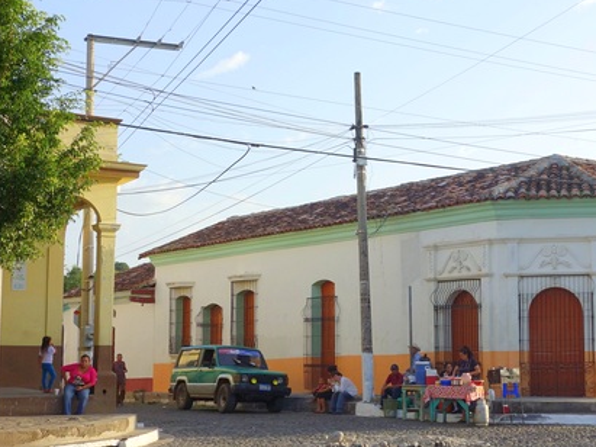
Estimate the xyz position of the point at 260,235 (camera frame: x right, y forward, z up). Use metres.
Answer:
(-1.01, 27.76, -0.34)

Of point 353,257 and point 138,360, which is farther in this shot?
point 138,360

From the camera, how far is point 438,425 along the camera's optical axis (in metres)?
17.7

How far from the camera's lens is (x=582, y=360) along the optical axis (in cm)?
2060

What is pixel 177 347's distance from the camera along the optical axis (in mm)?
31369

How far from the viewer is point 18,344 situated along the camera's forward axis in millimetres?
20391

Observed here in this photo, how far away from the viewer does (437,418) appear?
737 inches

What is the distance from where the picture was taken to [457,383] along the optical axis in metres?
18.3

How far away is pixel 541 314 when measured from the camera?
21.0 metres

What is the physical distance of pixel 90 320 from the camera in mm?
21031

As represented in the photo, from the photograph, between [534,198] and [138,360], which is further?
[138,360]

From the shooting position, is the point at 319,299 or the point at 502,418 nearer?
the point at 502,418

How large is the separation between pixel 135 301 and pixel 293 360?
829 cm

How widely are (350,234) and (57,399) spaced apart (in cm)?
916

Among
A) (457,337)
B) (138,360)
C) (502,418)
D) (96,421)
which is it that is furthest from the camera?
(138,360)

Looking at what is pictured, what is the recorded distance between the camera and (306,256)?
26527mm

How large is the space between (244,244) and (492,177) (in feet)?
26.4

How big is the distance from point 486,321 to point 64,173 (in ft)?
36.4

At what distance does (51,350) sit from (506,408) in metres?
8.88

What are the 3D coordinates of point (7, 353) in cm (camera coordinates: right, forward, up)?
(-563, 2026, -253)

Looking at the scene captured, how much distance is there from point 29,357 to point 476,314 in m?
9.22

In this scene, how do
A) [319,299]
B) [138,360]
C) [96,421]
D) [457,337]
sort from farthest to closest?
1. [138,360]
2. [319,299]
3. [457,337]
4. [96,421]

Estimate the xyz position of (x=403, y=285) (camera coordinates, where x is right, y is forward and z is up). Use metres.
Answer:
(2.47, 23.51, -1.44)
